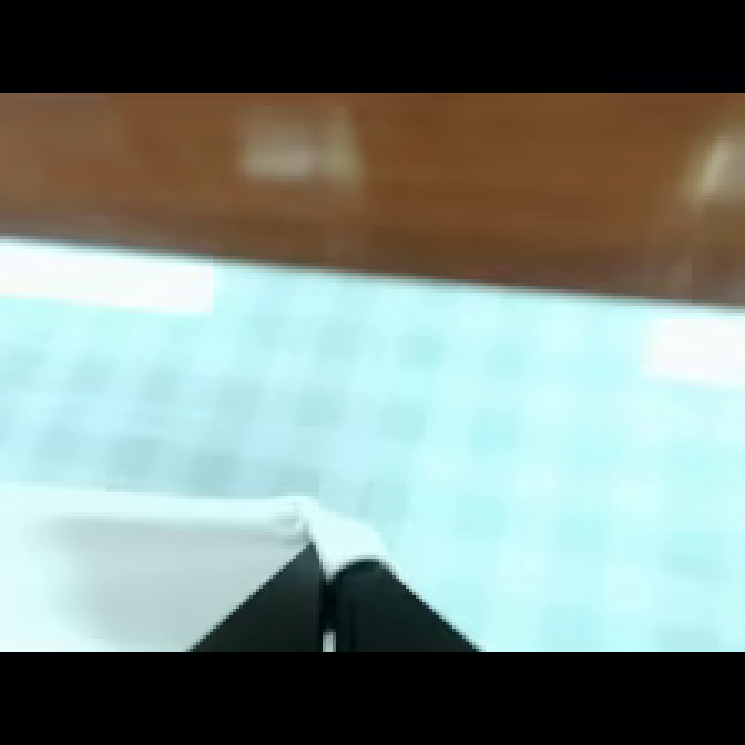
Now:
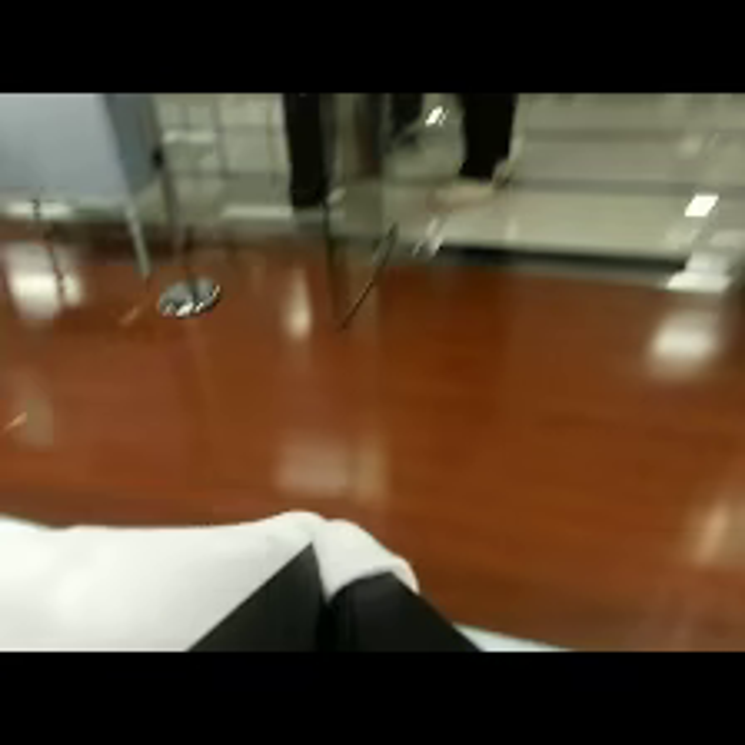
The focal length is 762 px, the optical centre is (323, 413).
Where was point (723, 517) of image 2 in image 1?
out of view
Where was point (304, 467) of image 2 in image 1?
[262, 145]
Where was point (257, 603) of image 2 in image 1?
on the gripper
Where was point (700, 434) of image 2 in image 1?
out of view
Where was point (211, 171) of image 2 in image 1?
out of view
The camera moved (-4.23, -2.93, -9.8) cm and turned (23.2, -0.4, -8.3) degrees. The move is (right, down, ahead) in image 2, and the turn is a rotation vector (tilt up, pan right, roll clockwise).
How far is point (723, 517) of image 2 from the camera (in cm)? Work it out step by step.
Same point in image 1: out of view, so can't triangulate
Depth by eye ~ 176.2 cm
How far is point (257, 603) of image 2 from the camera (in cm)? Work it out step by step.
Same point in image 1: it moves with the camera, so can't triangulate
Depth by eye ~ 15.1 cm
